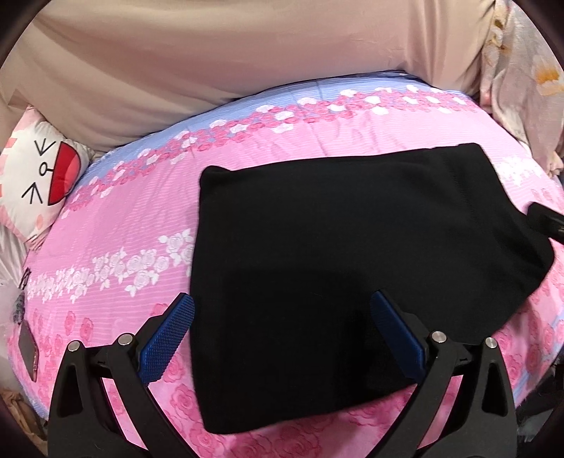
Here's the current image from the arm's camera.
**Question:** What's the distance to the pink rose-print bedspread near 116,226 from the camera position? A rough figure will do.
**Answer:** approx. 27cm

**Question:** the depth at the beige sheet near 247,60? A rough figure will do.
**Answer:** approx. 33cm

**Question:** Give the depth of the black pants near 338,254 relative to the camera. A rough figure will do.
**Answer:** approx. 13cm

